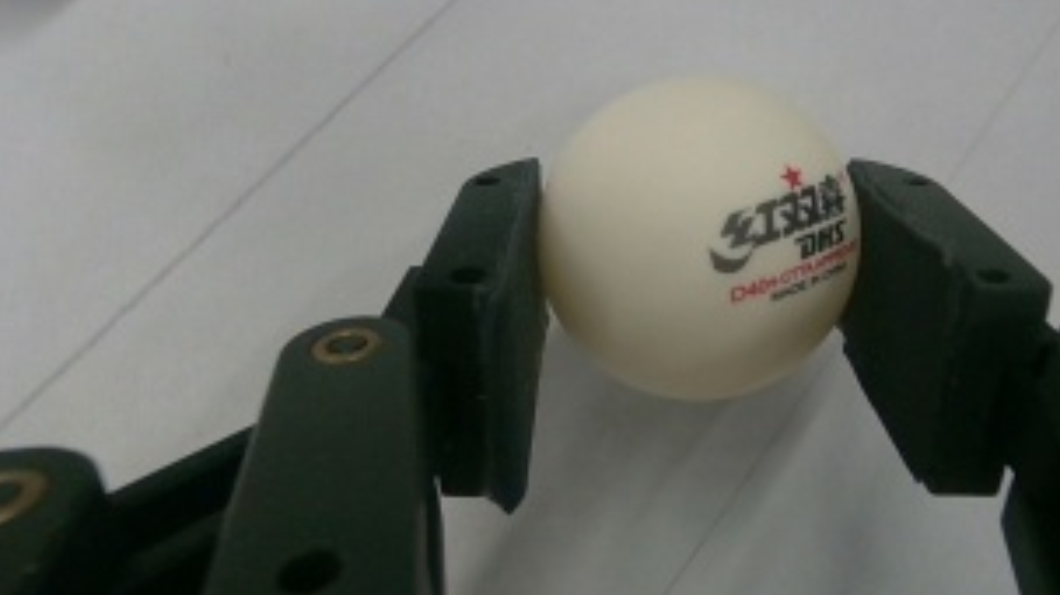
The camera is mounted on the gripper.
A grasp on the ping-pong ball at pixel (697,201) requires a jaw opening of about 4.2 cm.
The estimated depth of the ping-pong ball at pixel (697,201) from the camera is 9.2 cm.
